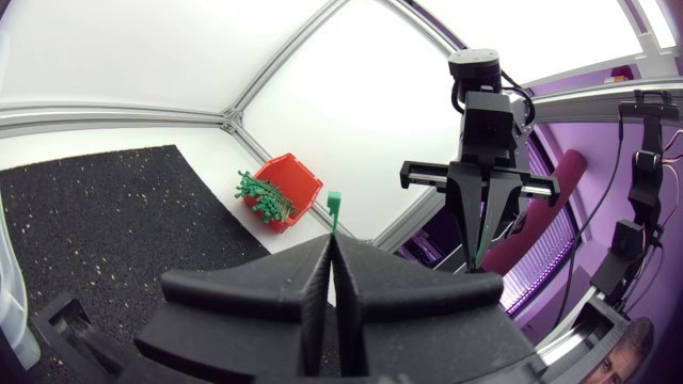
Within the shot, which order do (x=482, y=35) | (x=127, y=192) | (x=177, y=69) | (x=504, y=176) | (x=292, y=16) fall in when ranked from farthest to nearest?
(x=292, y=16)
(x=482, y=35)
(x=177, y=69)
(x=127, y=192)
(x=504, y=176)

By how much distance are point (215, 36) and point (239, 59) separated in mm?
159

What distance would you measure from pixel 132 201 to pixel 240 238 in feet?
0.730

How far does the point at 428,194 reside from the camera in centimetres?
77.7

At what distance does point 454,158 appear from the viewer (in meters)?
0.784

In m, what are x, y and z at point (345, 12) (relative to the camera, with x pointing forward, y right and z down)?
(0.747, 0.050, -0.594)

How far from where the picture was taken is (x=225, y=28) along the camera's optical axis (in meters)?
0.491

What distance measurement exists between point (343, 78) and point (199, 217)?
637mm

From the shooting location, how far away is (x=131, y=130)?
1.297 ft

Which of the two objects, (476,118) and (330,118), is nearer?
(476,118)

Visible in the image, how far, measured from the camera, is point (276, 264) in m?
0.061

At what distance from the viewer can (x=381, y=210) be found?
0.845m

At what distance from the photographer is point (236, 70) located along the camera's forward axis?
0.679 meters

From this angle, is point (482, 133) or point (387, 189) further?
point (387, 189)

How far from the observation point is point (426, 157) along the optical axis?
797 millimetres

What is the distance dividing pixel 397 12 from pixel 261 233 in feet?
2.804

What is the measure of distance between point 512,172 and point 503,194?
3.1 cm

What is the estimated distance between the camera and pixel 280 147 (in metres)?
0.855

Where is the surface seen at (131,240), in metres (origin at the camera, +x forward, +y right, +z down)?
(0.239, -0.274, 0.092)

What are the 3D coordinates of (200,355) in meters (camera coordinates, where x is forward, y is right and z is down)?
(0.025, -0.020, 0.028)

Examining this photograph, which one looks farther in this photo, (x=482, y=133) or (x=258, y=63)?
(x=258, y=63)

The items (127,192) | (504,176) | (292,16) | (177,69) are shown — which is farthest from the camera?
(292,16)

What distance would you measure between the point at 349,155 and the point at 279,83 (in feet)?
1.191
